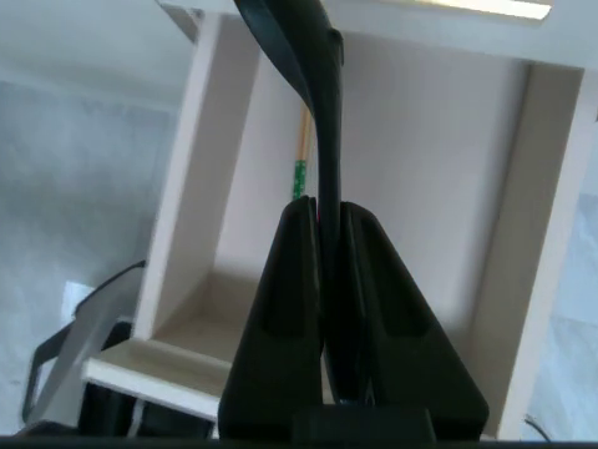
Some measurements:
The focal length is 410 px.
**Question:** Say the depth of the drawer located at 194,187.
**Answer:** about 420 millimetres

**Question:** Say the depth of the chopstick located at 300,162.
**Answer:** about 511 millimetres

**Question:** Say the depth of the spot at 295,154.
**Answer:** about 517 millimetres

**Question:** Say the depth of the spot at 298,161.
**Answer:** about 512 millimetres

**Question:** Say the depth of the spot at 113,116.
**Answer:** about 999 millimetres

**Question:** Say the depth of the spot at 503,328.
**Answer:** about 420 millimetres

